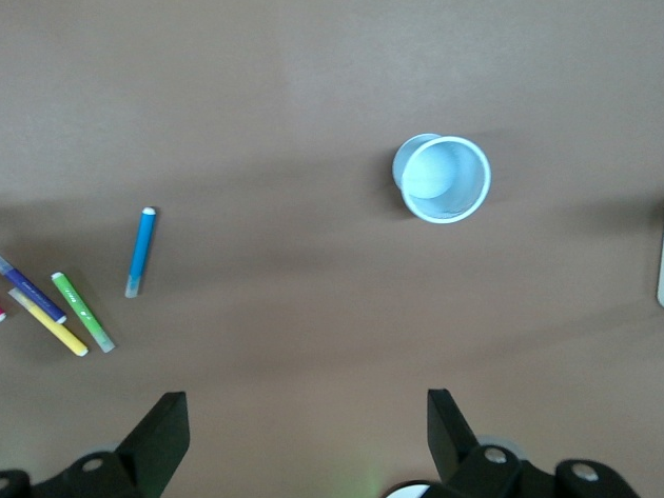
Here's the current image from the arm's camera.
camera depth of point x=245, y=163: 51.2 cm
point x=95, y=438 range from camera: 65.9 cm
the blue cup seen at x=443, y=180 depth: 50.5 cm
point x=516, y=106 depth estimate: 48.0 cm
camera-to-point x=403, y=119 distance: 48.9 cm
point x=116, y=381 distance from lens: 62.2 cm
